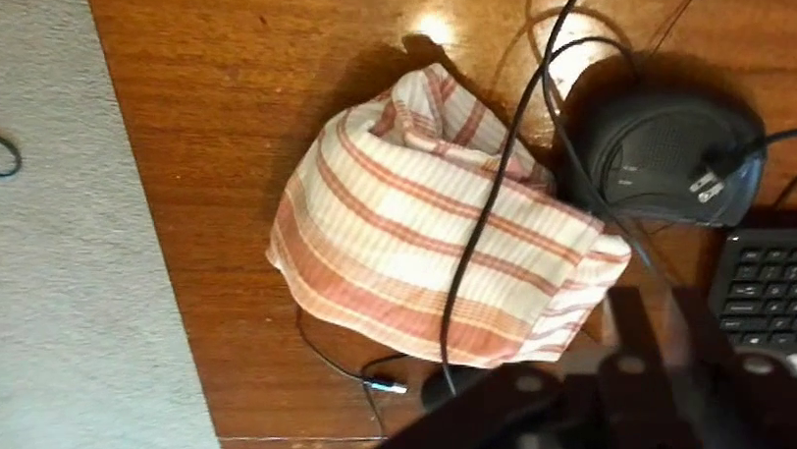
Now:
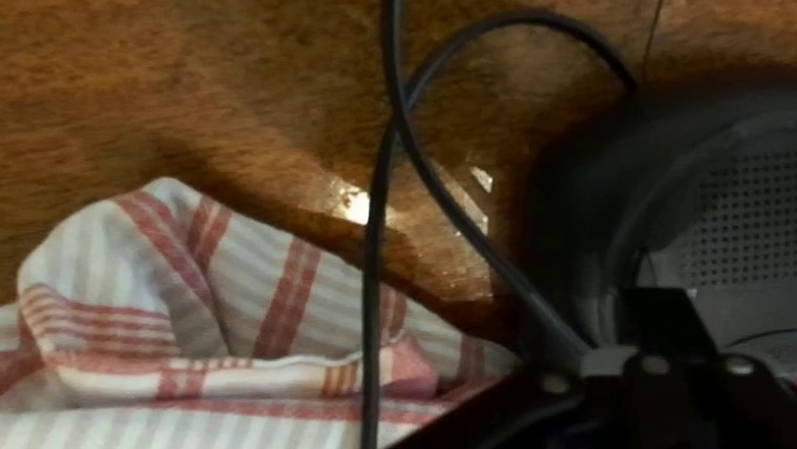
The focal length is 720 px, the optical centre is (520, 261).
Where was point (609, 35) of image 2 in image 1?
[635, 47]
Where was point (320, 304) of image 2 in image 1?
[481, 130]
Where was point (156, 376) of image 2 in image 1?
[434, 144]
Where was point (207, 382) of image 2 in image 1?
[448, 151]
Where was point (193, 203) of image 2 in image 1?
[445, 77]
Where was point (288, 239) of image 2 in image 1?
[474, 99]
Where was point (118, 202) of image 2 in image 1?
[424, 72]
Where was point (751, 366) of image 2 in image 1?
on the gripper
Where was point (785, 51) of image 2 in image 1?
[713, 73]
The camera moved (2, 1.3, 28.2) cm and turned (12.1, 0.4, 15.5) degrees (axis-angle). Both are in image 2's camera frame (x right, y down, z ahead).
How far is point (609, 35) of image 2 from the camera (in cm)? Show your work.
Same point in image 1: (635, 47)
Lens distortion: small
With the camera's turn undone = (635, 47) rotated by (-12.1, -0.4, -15.5) degrees = (586, 182)
Disparity in y = 182 - 35 = 147 px
Pixels from centre = 182 - 261 = -79 px
Depth = (focal length × move down - pixels from centre × move ahead) / disparity = (720 × 1.3 - (-79) × 28.2) / 147 = (936 - (-2227.8)) / 147 = 3163.8 / 147 = 21.5 cm
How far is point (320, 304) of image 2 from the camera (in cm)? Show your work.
Same point in image 1: (481, 130)
Lens distortion: small
With the camera's turn undone = (481, 130) rotated by (-12.1, -0.4, -15.5) degrees = (464, 297)
Disparity in x = 464 - 320 = 144 px
Pixels from centre = 464 - 520 = -56 px
Depth = (focal length × move right - pixels from centre × move ahead) / disparity = (720 × 2 - (-56) × 28.2) / 144 = (1440 - (-1579.2)) / 144 = 3019.2 / 144 = 21.0 cm
